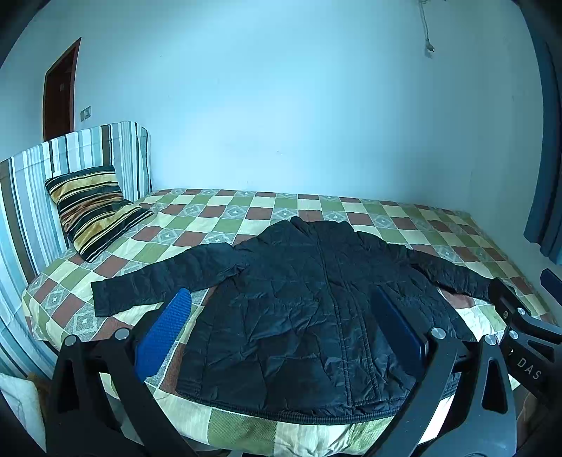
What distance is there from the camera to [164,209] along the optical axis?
88.6 centimetres

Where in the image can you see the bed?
(246,429)

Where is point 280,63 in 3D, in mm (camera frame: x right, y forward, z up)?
(-2, 802, 768)

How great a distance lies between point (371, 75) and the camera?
769 mm

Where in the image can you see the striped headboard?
(32, 182)

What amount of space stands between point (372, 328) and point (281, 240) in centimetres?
36.6

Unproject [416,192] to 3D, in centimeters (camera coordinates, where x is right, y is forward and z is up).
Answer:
(71.5, 97.9, 18.7)

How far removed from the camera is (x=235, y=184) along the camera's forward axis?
1104mm

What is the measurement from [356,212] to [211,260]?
626 mm

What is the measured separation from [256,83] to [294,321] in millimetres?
997

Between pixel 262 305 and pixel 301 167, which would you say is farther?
pixel 301 167

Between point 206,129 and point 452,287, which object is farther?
point 206,129

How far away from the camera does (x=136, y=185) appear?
1.031 meters

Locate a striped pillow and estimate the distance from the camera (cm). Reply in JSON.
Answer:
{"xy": [95, 207], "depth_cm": 61.4}

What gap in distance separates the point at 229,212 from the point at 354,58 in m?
0.922

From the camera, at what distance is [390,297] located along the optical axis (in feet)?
0.303

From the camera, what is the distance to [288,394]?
0.769 ft

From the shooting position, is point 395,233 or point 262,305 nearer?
point 262,305

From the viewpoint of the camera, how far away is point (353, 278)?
1.637ft

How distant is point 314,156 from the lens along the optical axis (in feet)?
3.255

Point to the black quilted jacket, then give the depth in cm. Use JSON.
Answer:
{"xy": [309, 309], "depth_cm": 39.6}
